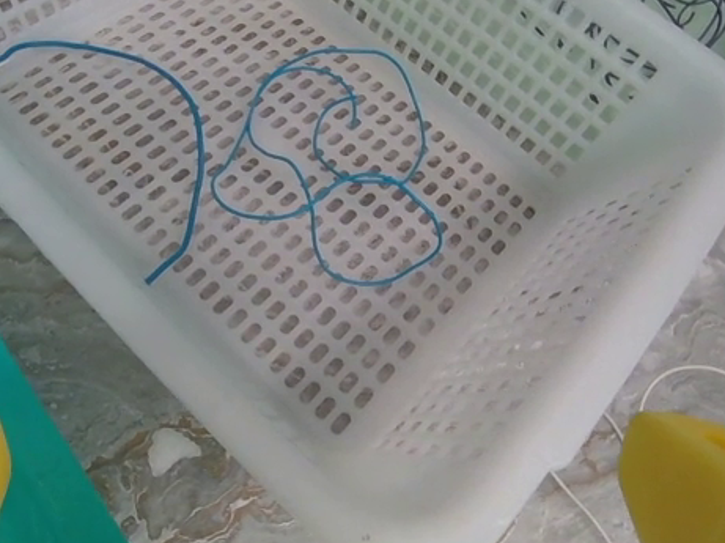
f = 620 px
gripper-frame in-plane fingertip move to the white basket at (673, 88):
0.165 m right and 0.004 m up.
